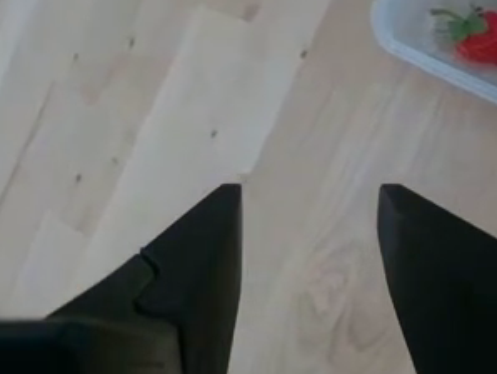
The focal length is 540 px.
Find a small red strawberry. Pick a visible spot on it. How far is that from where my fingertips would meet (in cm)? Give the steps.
Where the fingertips would meet: pixel (314, 213), depth: about 11.0 cm
Small red strawberry: pixel (477, 30), depth: about 31.0 cm
Ahead = object depth - fingertip depth = 31.0 - 11.0 = 20.0 cm
Right of the fingertips: about 11.3 cm
Down from the fingertips: about -7.0 cm
Total distance = sqrt(ahead^2 + right^2 + down^2) = sqrt(20.0^2 + 11.3^2 + (-7.0)^2) = 24.0 cm
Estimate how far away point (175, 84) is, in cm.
39.9
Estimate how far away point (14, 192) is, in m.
0.43
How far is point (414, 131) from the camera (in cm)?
34.1
